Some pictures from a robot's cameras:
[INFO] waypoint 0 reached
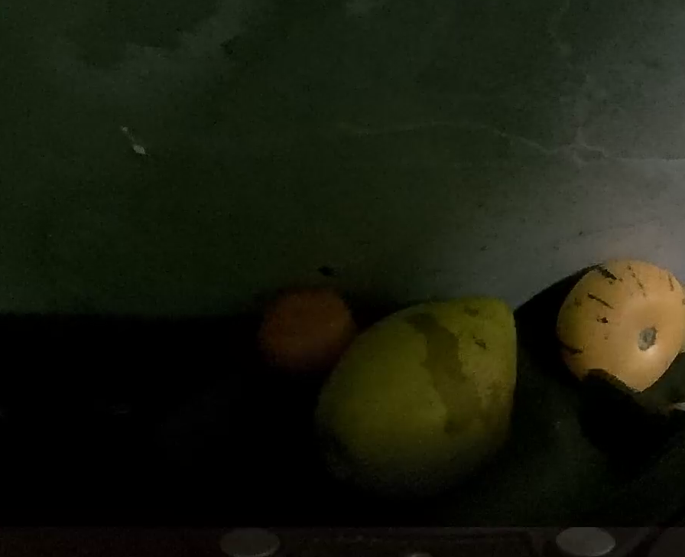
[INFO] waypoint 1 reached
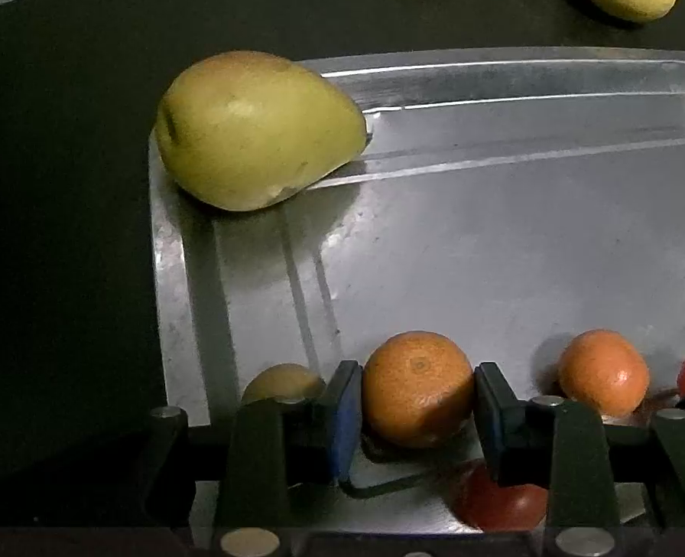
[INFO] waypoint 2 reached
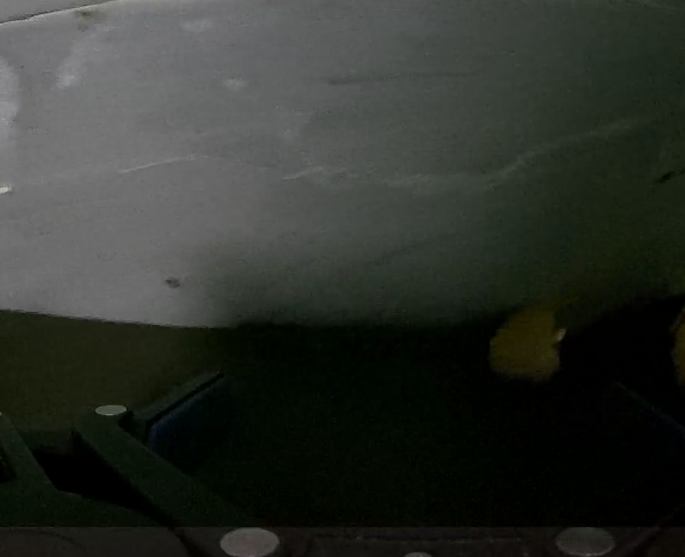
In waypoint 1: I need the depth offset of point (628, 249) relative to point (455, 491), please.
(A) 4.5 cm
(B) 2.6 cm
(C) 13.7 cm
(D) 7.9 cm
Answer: A
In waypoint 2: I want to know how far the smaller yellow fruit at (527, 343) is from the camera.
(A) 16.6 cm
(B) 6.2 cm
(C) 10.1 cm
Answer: A
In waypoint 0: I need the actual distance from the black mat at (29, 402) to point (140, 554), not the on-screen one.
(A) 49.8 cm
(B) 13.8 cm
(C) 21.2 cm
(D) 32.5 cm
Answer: B
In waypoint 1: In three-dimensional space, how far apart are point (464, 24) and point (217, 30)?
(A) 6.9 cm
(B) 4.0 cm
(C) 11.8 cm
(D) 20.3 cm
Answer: C
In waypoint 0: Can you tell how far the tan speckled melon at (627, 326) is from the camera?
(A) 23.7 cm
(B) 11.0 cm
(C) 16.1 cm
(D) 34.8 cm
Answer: C
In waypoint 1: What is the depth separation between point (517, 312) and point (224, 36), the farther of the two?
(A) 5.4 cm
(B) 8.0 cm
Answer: A
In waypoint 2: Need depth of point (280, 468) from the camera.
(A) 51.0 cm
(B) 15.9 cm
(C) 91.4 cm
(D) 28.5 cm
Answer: B
